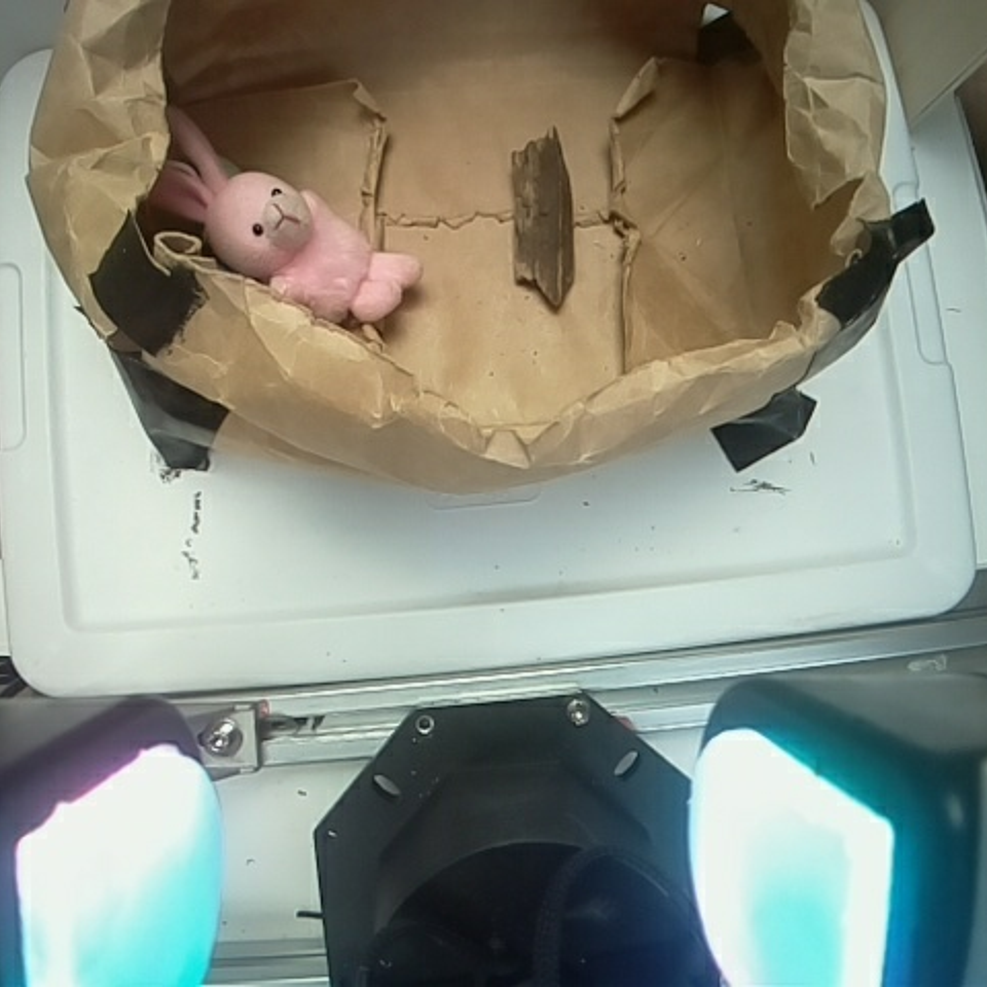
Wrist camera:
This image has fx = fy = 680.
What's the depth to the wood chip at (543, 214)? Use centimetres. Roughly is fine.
about 28 cm
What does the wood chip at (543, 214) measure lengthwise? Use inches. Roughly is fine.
about 3 in
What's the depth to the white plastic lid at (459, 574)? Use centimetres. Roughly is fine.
about 28 cm
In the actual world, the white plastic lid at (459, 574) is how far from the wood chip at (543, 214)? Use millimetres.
about 152 mm
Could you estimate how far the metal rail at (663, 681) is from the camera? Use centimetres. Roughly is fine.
about 28 cm
